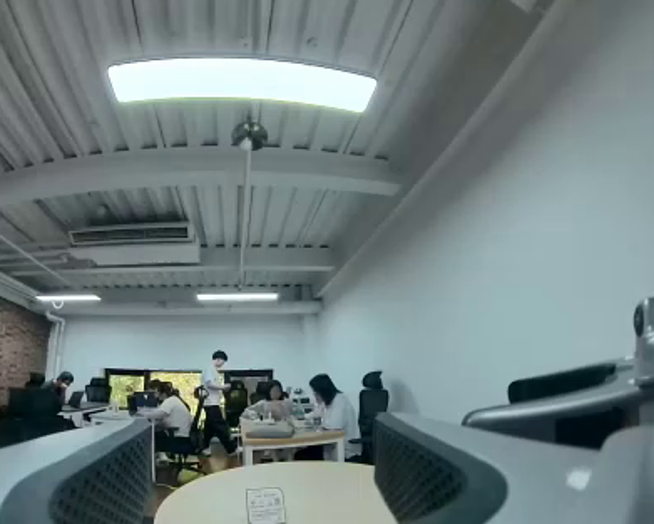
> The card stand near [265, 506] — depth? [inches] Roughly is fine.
Estimated at 21 in.
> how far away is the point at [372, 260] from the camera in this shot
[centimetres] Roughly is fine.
It's about 292 cm away.
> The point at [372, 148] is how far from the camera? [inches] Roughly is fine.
Maybe 84 in.
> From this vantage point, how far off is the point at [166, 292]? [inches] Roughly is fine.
The point at [166, 292] sits about 158 in away.
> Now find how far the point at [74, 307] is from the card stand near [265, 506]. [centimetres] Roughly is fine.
Roughly 499 cm.
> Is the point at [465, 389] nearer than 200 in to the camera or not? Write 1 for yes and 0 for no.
1
